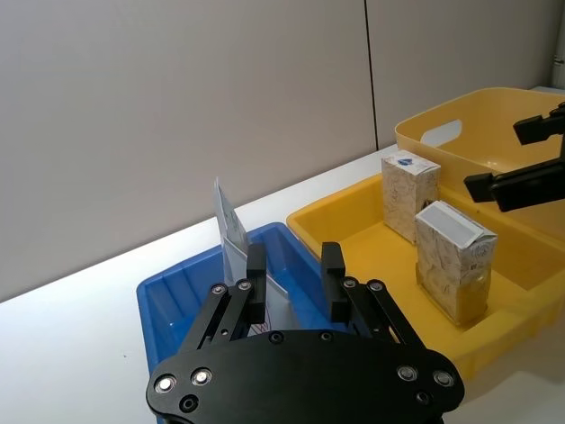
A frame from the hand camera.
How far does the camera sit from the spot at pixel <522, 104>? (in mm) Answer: It's about 477 mm away.
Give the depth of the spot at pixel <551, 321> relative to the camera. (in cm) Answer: Looks like 32.1 cm.
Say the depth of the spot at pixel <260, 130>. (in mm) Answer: The depth is 566 mm.
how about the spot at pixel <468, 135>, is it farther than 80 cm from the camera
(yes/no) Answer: no
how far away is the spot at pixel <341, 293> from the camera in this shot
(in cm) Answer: 15.4 cm from the camera.
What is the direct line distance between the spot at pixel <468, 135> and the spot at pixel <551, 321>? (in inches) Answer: approx 11.8 in
